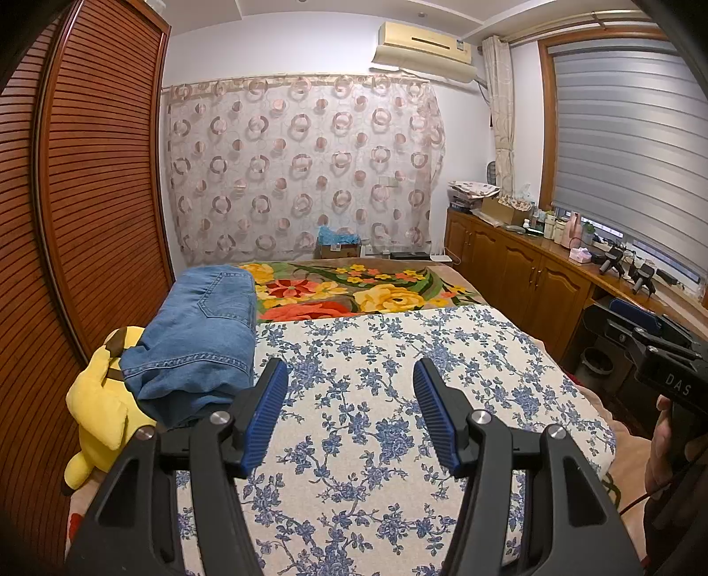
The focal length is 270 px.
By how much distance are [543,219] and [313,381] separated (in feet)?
6.232

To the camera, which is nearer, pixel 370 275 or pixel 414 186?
pixel 370 275

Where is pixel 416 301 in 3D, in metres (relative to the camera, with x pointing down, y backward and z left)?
(0.030, -1.132, -0.272)

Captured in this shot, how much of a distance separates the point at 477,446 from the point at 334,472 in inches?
10.15

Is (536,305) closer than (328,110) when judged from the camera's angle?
Yes

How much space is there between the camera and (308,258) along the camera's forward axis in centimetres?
219.0

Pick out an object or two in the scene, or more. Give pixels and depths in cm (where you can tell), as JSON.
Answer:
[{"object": "floral blanket", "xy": [354, 288], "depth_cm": 125.7}, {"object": "blue-flowered white cloth", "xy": [398, 399], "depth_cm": 36.3}, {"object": "yellow plush toy", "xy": [102, 412]}, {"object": "louvred wooden wardrobe", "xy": [89, 177]}]

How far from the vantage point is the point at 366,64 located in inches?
60.53

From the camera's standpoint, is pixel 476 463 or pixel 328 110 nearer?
pixel 476 463

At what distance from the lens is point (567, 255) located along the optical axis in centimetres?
116.0

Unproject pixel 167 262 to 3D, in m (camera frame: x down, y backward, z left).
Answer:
(-0.152, -1.075, 0.877)

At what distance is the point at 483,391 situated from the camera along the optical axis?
37.0 cm

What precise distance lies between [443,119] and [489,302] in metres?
1.535

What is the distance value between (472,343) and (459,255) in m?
1.872

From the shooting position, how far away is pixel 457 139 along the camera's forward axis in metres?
1.938

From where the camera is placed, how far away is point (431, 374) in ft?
0.323

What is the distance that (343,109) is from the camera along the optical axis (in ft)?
5.573

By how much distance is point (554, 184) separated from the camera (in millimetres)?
1461
